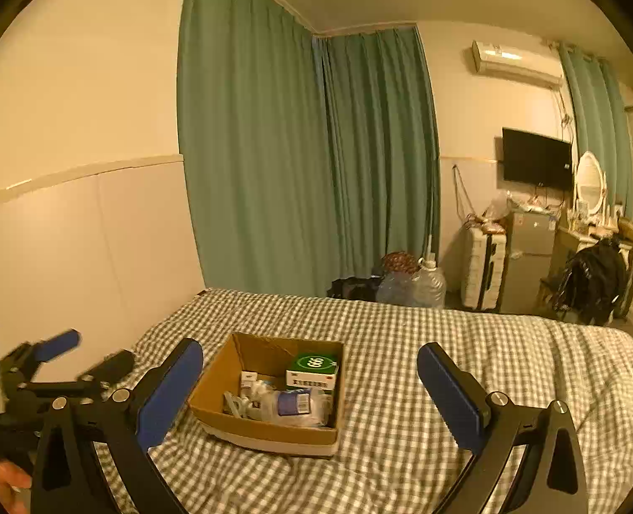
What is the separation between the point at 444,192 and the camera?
1917 mm

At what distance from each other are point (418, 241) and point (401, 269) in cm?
32.5

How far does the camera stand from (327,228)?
7.179ft

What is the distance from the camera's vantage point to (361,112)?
202.7 centimetres

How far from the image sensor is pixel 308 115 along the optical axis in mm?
1768

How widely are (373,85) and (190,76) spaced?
174.0 cm

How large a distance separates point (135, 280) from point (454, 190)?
2178 millimetres

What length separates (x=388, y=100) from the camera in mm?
1885

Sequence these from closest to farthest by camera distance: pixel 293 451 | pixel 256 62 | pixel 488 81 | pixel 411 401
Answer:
pixel 293 451, pixel 411 401, pixel 256 62, pixel 488 81

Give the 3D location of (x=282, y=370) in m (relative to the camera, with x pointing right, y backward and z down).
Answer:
(-0.068, -0.477, 0.226)

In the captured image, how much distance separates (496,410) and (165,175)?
90.0 centimetres

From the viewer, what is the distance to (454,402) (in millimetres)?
71

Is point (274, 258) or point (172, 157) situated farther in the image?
point (274, 258)

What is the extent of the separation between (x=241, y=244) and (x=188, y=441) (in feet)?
3.168

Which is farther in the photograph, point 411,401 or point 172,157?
point 172,157

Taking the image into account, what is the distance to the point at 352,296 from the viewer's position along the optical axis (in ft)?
7.454

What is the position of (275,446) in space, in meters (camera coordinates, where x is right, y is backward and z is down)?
(-0.059, -0.299, 0.276)

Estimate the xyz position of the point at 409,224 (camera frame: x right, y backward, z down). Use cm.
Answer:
(85.1, -224.0, -30.1)

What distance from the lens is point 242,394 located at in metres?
0.421

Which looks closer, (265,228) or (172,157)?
(172,157)

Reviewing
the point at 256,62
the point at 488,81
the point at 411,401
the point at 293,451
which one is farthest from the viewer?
the point at 488,81

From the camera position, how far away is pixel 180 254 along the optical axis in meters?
0.780

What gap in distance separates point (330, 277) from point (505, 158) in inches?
73.11
